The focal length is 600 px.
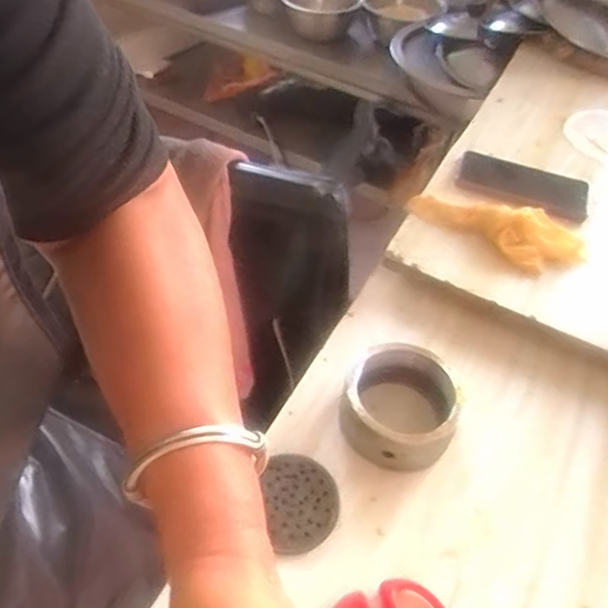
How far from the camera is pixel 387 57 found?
52.80 inches

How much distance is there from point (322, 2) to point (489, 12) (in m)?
0.399

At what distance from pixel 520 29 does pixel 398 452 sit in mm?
1014

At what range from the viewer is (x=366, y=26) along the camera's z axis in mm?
1404

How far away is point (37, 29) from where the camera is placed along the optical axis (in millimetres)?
234

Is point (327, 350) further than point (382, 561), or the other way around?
point (327, 350)

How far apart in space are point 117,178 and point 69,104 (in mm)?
53

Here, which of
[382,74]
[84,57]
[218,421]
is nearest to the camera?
[84,57]

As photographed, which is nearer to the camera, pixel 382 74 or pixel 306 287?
pixel 306 287

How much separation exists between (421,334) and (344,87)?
1019 mm

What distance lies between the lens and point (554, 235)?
0.699 meters

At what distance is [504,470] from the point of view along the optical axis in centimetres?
53.9

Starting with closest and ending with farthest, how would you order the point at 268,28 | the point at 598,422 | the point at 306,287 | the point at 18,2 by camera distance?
the point at 18,2 → the point at 598,422 → the point at 306,287 → the point at 268,28

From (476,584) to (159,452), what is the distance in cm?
30.7

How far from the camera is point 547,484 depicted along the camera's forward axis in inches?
20.90

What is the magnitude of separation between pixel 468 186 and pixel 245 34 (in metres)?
1.039

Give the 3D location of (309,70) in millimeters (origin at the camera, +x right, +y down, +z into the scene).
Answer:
(15, -603, 1544)

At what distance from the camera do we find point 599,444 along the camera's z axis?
55.5cm

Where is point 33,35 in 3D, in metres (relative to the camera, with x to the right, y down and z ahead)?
(-0.105, -0.105, 0.233)

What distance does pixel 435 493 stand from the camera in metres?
0.514

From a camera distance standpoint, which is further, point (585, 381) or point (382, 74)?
point (382, 74)

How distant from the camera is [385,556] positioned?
470mm

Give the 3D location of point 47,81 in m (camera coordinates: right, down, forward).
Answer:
(-0.103, -0.090, 0.240)
